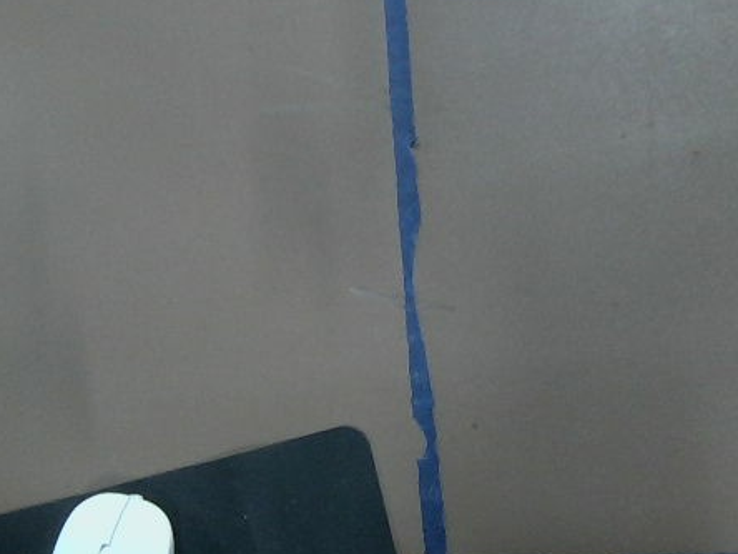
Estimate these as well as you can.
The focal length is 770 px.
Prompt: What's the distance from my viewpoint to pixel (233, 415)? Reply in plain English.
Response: Pixel (233, 415) is at a depth of 0.348 m.

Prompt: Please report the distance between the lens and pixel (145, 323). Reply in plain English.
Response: The range from the camera to pixel (145, 323) is 0.367 m.

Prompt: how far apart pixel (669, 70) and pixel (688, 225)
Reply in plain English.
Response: The actual distance between pixel (669, 70) and pixel (688, 225) is close to 0.062 m.

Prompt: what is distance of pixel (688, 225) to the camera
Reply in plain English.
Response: The camera's distance to pixel (688, 225) comes out to 0.295 m.

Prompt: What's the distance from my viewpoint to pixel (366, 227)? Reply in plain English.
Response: In this image, the depth of pixel (366, 227) is roughly 0.336 m.

